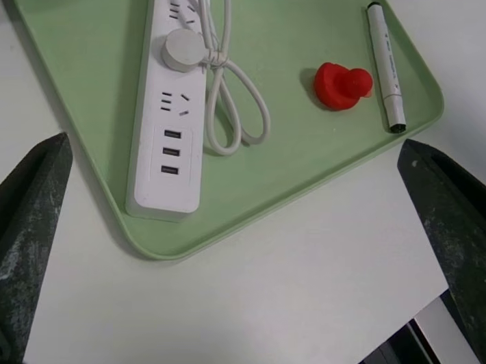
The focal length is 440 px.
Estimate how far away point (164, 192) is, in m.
0.307
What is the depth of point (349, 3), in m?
0.484
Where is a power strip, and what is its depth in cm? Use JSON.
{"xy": [168, 122], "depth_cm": 32.6}
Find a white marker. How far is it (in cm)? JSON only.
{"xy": [387, 76], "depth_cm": 45.0}
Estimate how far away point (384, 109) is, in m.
0.450
